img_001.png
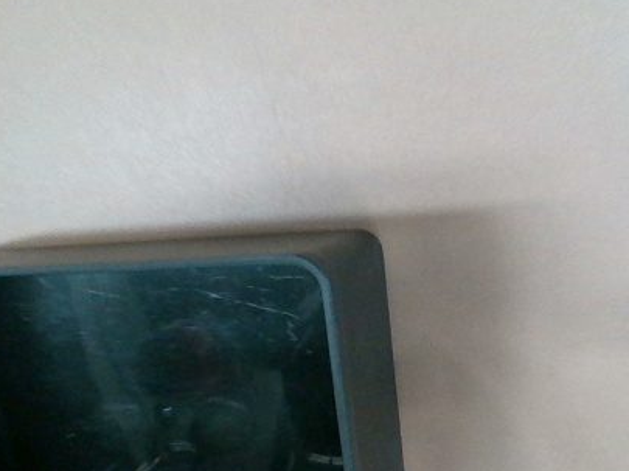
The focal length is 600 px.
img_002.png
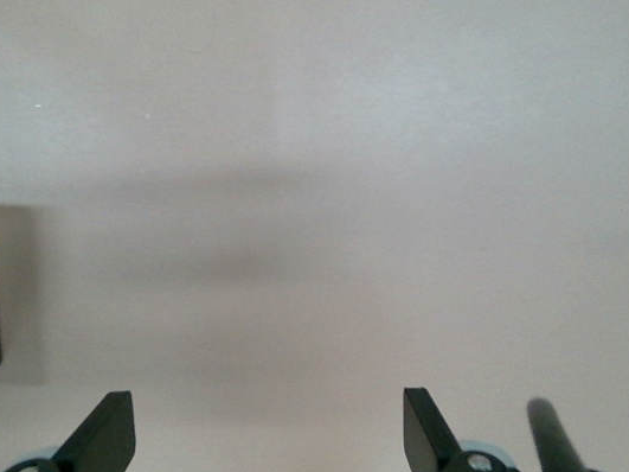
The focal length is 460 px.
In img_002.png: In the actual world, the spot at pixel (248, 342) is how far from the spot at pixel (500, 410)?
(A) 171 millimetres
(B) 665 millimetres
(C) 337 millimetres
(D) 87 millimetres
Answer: (C)
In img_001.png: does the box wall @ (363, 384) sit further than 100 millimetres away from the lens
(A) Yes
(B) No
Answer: (A)
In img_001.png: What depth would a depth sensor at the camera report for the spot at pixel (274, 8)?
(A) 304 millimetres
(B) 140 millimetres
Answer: (A)
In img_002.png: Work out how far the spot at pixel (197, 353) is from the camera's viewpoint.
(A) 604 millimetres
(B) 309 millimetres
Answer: (A)
